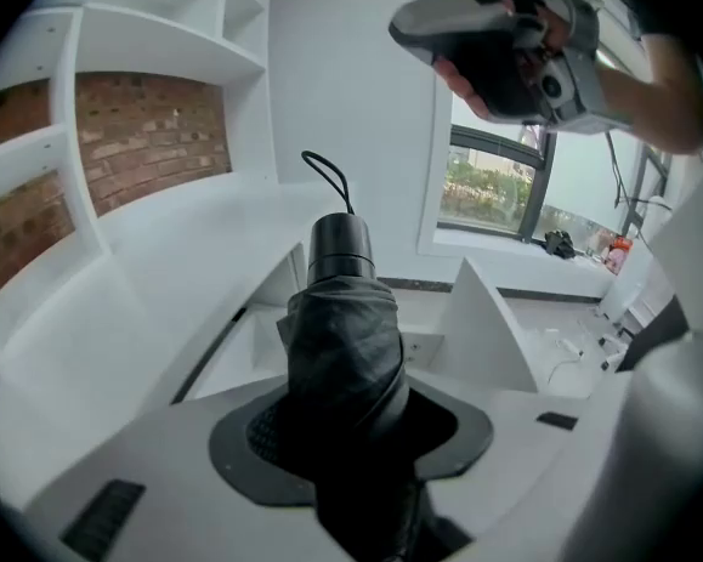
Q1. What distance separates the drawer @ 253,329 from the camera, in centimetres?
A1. 26.7 cm.

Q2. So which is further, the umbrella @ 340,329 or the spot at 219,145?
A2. The spot at 219,145.

